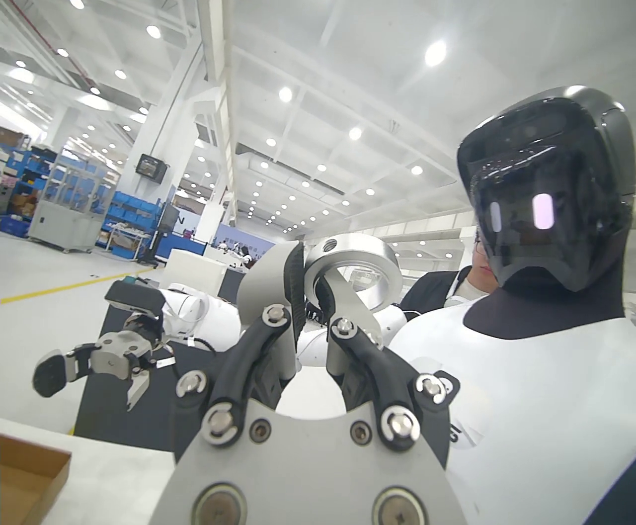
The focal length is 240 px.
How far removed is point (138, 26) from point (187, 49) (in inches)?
42.40

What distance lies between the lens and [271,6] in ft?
11.112

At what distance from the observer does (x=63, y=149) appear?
464.9cm

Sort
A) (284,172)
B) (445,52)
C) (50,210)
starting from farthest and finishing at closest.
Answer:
1. (284,172)
2. (50,210)
3. (445,52)

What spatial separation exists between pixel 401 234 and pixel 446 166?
9.014ft

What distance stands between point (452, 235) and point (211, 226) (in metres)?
6.847

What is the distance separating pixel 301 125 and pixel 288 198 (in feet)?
8.480

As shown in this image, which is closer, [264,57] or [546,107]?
[546,107]

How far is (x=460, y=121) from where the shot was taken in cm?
435.3

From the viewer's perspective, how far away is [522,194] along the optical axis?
0.251 meters

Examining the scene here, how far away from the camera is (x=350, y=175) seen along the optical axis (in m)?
6.821

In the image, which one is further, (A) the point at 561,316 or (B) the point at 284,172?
(B) the point at 284,172

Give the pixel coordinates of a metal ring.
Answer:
(357,269)

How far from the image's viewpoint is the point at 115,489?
43.0 centimetres

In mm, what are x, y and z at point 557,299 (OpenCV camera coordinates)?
(279, 37, 250)

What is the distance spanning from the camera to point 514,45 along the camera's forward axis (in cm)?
295.3

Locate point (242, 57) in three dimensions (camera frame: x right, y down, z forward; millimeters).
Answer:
(-1312, -4036, 4398)

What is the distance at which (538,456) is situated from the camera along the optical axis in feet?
0.501
